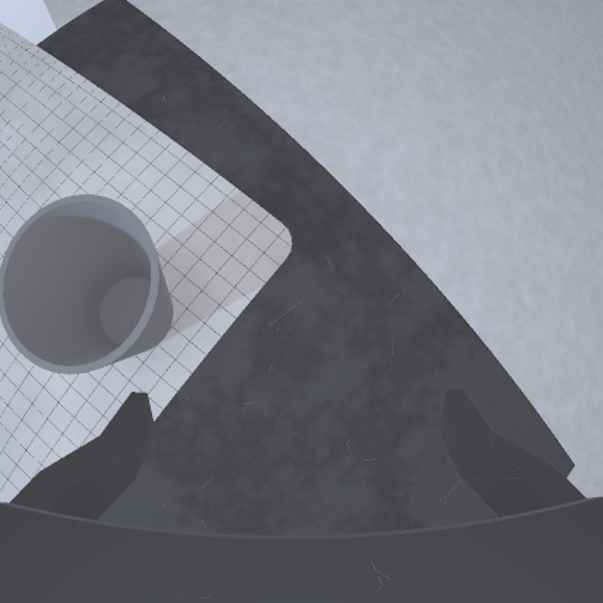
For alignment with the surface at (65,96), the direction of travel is left.
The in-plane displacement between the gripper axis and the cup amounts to 4.5 in left and 0.9 in up.
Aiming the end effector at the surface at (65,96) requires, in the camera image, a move up.
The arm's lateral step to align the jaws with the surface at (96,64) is 6.1 in left.
